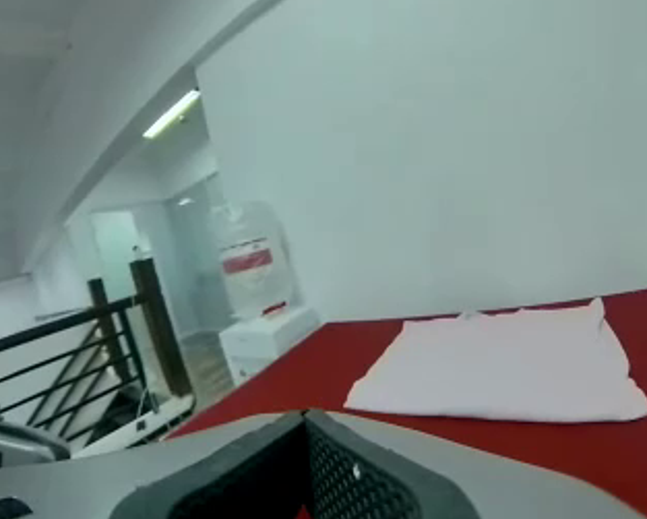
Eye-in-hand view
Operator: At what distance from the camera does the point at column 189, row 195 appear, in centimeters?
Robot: That's 399.2 centimeters.
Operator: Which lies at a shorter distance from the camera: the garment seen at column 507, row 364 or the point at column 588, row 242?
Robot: The garment seen at column 507, row 364 is nearer.
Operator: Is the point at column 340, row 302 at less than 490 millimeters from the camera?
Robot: no
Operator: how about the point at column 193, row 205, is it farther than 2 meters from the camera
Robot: yes
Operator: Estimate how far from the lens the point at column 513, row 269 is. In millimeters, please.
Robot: 873 millimeters, roughly.
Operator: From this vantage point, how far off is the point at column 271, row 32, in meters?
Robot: Approximately 1.120 meters.
